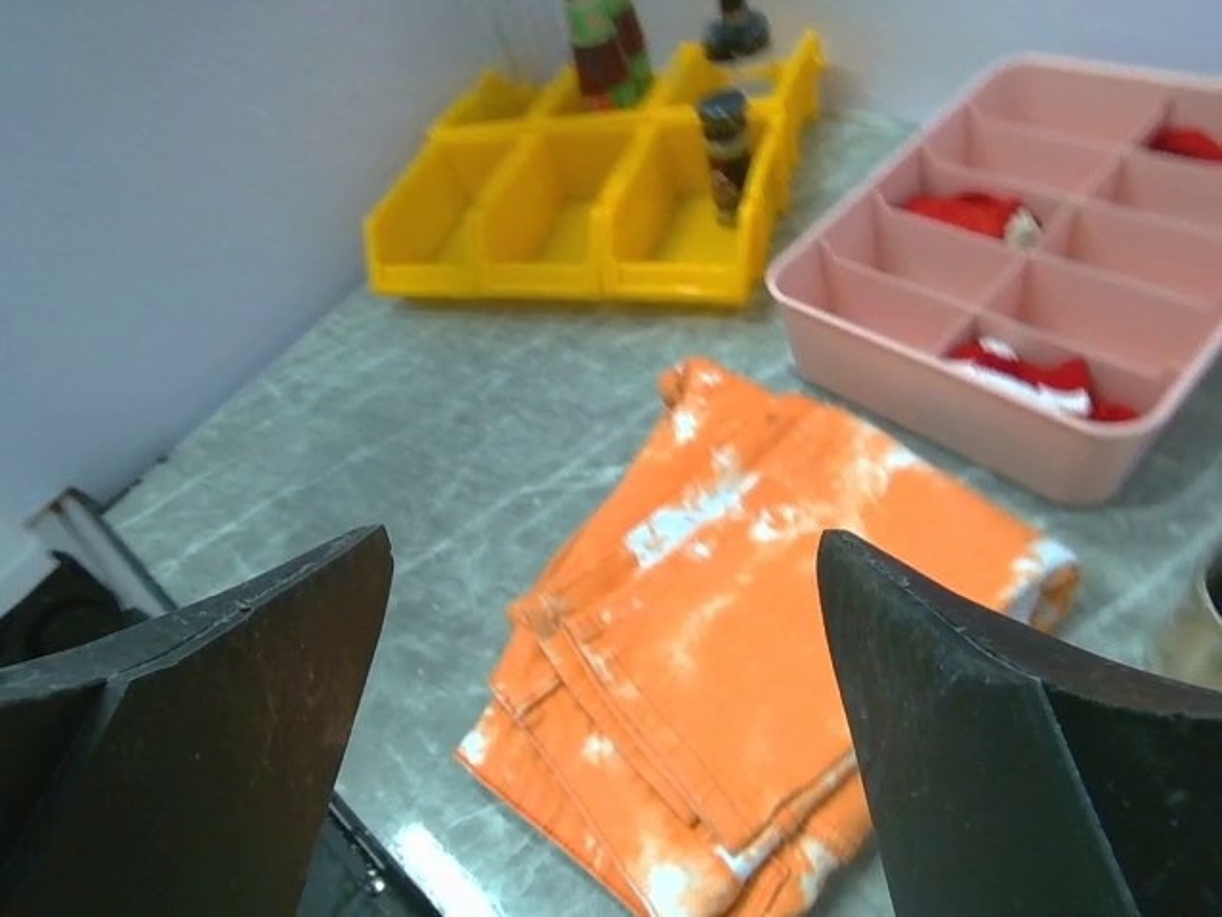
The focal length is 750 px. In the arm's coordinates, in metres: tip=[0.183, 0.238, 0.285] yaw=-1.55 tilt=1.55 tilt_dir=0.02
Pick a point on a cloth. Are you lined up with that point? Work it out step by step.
Cloth: pixel (663, 726)
Spot straight below the gripper: (768, 823)
Error right in the image ≈ -0.049 m
Error up in the image ≈ 0.050 m
Image right, in the arm's axes = (cos(yaw), sin(yaw)) = (cos(-1.55), sin(-1.55)) = (0.021, -1.000)
Image up, in the arm's axes = (-sin(yaw), cos(yaw)) = (1.000, 0.021)
Move = error right · image right + error up · image up = -0.049 · (0.021, -1.000) + 0.050 · (1.000, 0.021) = (0.049, 0.050) m
New position = tip + move = (0.183, 0.238) + (0.049, 0.050) = (0.232, 0.288) m
Length of the move = √(0.049² + 0.050²) = 0.070 m
Lined up (within 0.02 m)? 0.070 ≥ 0.02, so no
